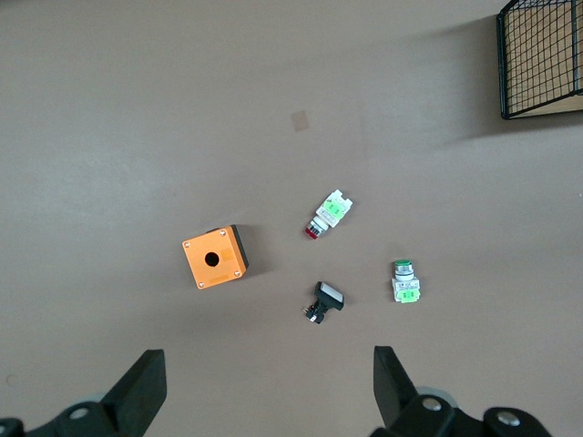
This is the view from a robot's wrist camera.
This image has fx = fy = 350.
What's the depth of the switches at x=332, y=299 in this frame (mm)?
554 mm.

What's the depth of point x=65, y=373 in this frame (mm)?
625 mm.

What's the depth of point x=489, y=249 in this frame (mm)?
565 mm.

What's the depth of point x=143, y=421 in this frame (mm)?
128 mm.

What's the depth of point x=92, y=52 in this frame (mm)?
558 mm.

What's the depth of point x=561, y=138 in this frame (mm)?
541 mm.

